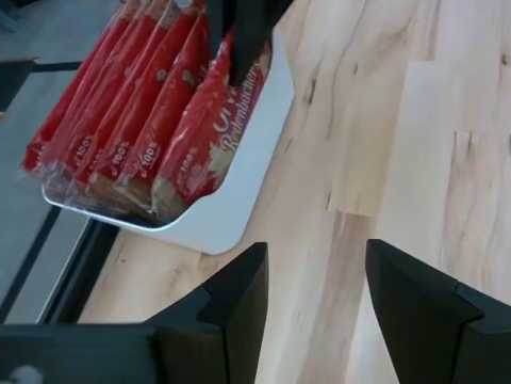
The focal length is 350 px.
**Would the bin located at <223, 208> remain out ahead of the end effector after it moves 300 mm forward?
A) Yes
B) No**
B)

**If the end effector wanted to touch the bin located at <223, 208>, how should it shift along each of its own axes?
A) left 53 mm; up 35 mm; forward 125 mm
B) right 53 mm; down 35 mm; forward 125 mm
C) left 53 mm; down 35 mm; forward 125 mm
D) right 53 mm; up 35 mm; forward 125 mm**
C)

